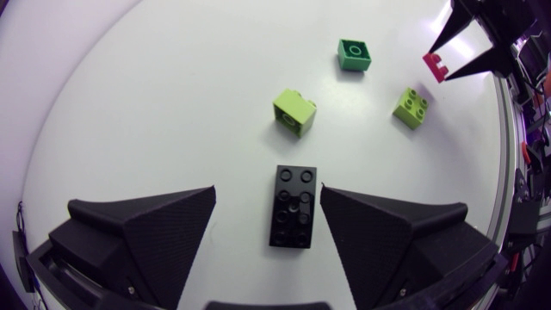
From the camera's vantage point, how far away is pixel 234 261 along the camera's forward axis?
0.470ft

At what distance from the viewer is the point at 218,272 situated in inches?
5.52

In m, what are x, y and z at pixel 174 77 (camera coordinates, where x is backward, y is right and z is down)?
(-0.219, -0.116, -0.080)

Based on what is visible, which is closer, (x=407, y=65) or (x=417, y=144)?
(x=417, y=144)

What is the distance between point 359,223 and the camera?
0.072m

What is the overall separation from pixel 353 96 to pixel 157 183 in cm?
22.0

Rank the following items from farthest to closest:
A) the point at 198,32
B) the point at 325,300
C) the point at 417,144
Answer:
1. the point at 198,32
2. the point at 417,144
3. the point at 325,300

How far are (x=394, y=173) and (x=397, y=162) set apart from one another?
0.012 meters

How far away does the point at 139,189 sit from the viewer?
173 mm

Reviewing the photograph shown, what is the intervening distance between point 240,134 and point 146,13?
39.3 centimetres

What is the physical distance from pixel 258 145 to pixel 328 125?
68 millimetres

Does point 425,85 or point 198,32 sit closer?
point 425,85

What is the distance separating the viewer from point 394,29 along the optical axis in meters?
0.218

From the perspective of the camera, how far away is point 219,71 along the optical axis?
0.698 feet

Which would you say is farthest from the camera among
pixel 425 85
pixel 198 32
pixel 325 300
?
pixel 198 32

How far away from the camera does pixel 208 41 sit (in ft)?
0.770

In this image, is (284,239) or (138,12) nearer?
(284,239)

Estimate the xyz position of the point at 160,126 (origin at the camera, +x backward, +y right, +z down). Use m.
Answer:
(-0.196, -0.118, -0.016)

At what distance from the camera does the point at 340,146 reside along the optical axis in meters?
0.168

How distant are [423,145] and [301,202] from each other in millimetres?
147

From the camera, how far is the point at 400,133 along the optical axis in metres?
0.166

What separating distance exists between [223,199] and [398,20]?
1.209 feet

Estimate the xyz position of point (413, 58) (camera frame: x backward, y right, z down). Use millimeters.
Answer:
(-197, 205, -114)
